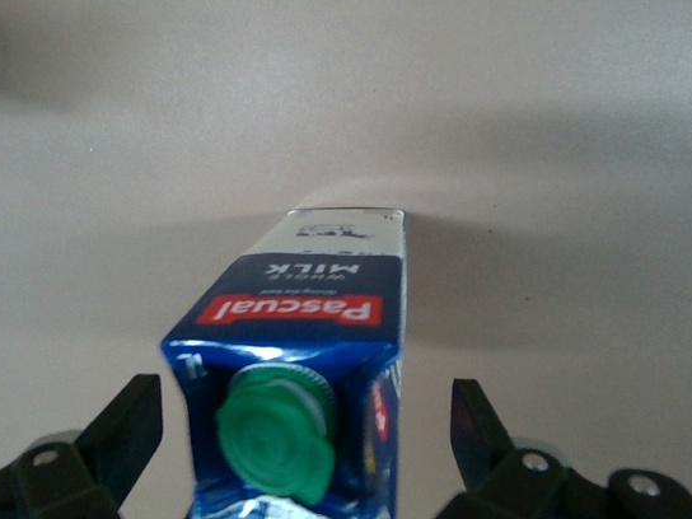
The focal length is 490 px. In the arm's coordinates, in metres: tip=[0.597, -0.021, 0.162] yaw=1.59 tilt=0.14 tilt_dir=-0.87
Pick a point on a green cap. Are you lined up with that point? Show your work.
Green cap: pixel (276, 414)
Where the gripper would land: (307, 405)
Gap right in the picture: about -0.002 m
Gap up in the picture: about 0.019 m
Picture right, in the arm's axes = (cos(yaw), sin(yaw)) = (cos(1.59), sin(1.59)) = (-0.019, 1.000)
Picture up, in the arm's axes = (-sin(yaw), cos(yaw)) = (-1.000, -0.019)
Move = gap right * picture right + gap up * picture up = -0.002 * (-0.019, 1.000) + 0.019 * (-1.000, -0.019) = (-0.019, -0.002) m
New position = tip + move = (0.597, -0.021) + (-0.019, -0.002) = (0.578, -0.023) m
Length of the move = sqrt((-0.019)^2 + (-0.002)^2) = 0.019 m
Lined up (within 0.02 m)? 0.019 < 0.02, so yes
